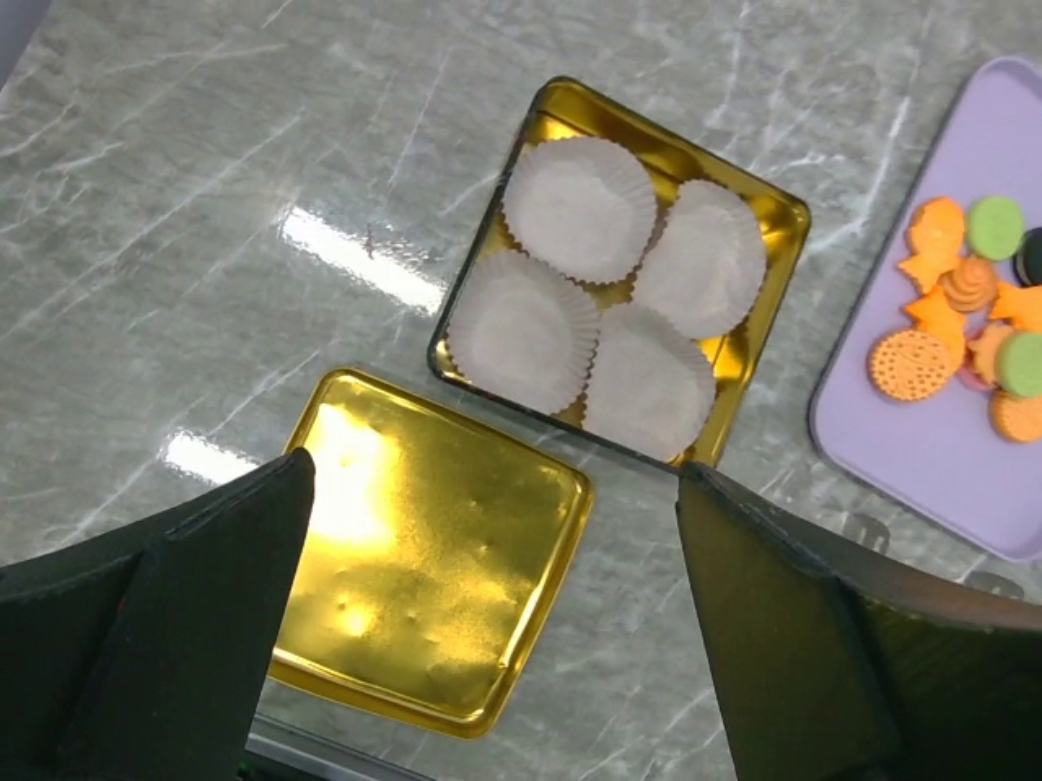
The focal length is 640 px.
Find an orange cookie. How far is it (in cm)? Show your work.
Location: (909, 366)
Endpoints: (901, 330), (916, 398)
Apparent size = sqrt((916 - 901)^2 + (398 - 330)^2) = 70 px
True size ≈ 4.6 cm
Depth = focal length * true size / apparent size = 640 * 4.6 / 70 = 42.1 cm
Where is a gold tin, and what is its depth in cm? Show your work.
Location: (446, 524)
Endpoints: (344, 702), (466, 416)
Apparent size = sqrt((466 - 344)^2 + (702 - 416)^2) = 311 px
True size ≈ 17.9 cm
Depth = focal length * true size / apparent size = 640 * 17.9 / 311 = 36.8 cm
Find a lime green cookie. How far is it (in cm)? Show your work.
Location: (993, 218)
Endpoints: (996, 196), (996, 259)
Apparent size = 259 - 196 = 63 px
True size ≈ 4.3 cm
Depth = focal length * true size / apparent size = 640 * 4.3 / 63 = 43.7 cm
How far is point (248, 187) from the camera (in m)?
0.35
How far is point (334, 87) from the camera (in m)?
0.36
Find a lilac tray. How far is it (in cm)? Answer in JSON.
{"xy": [932, 454], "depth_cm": 44.1}
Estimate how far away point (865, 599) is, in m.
0.07
